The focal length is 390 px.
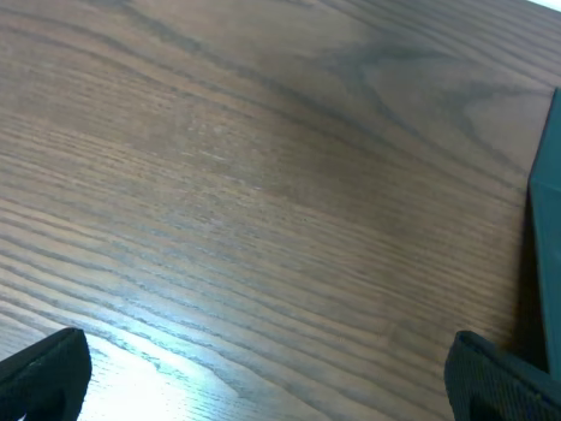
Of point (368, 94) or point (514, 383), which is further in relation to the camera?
point (368, 94)

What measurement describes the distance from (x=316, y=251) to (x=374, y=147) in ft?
0.29

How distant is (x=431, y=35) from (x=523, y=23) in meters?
0.08

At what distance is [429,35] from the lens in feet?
1.01

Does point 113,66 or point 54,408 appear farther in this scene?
point 113,66

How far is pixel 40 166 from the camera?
0.27m

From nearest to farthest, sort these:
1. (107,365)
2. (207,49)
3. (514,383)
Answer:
(514,383), (107,365), (207,49)

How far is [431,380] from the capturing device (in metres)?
0.28

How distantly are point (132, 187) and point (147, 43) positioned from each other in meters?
0.11

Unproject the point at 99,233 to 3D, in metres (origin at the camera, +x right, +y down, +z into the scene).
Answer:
(-0.128, 0.016, 0.270)

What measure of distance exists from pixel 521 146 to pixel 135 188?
0.29 metres

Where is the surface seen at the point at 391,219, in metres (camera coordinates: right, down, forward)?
(0.081, 0.007, 0.291)

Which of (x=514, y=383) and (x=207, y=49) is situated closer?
(x=514, y=383)

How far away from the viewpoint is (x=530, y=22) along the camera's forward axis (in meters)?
0.32

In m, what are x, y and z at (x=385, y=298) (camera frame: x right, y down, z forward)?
(0.076, 0.064, 0.286)

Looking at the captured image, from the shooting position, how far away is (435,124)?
301 mm

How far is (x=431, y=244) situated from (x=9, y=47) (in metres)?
0.34

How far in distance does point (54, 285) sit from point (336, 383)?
210 millimetres

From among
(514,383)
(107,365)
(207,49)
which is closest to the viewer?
(514,383)

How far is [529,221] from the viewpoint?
0.30 metres

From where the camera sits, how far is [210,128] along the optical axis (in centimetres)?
28.4

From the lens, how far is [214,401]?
0.27 m

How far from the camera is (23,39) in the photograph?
0.28 meters
